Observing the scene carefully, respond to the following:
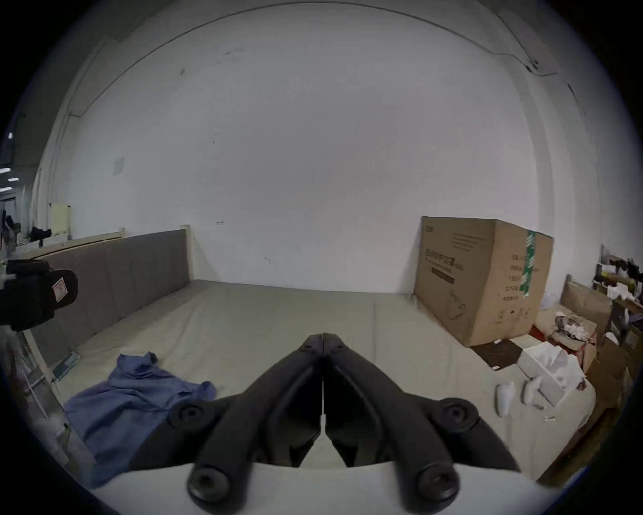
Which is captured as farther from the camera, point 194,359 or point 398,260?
point 398,260

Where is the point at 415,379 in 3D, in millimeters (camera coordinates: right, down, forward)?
(273, 352, 437)

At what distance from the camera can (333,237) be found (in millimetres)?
1087

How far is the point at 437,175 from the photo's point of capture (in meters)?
0.983

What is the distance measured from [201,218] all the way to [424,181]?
1.427 meters

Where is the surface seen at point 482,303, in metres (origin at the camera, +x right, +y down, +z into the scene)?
(0.588, 0.167, 0.518)

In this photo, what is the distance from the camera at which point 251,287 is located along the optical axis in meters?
1.097

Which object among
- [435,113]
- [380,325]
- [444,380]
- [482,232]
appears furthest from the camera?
[435,113]

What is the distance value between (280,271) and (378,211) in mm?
684

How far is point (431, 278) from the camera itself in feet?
3.016

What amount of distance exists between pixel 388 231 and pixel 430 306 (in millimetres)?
488

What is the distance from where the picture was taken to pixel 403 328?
72.3 centimetres

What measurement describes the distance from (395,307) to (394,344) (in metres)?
0.336

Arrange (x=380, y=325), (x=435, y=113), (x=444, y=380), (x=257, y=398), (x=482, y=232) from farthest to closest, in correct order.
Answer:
(x=435, y=113)
(x=380, y=325)
(x=482, y=232)
(x=444, y=380)
(x=257, y=398)

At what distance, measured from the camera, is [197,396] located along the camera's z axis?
1.063 feet

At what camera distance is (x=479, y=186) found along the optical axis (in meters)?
0.975

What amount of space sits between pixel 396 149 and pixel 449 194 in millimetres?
450

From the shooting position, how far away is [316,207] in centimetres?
105.2

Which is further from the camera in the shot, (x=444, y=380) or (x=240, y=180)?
(x=240, y=180)

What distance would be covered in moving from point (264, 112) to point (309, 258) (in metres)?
0.967

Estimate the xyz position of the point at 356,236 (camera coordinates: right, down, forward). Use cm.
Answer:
(20.4, -12.5, 108.2)

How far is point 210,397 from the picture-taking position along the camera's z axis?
1.093 feet

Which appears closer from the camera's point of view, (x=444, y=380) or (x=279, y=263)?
(x=444, y=380)
